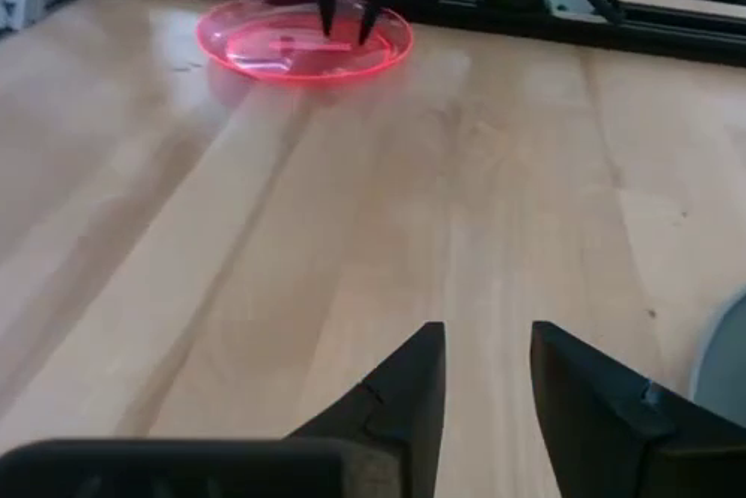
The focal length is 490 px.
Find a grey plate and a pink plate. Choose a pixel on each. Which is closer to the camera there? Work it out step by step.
Grey plate: pixel (740, 383), depth ≈ 16.4 cm
Pink plate: pixel (259, 32), depth ≈ 36.4 cm
Depths: 16.4 < 36.4
Answer: grey plate
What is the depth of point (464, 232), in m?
0.24
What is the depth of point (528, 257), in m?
0.23
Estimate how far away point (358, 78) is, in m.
0.34
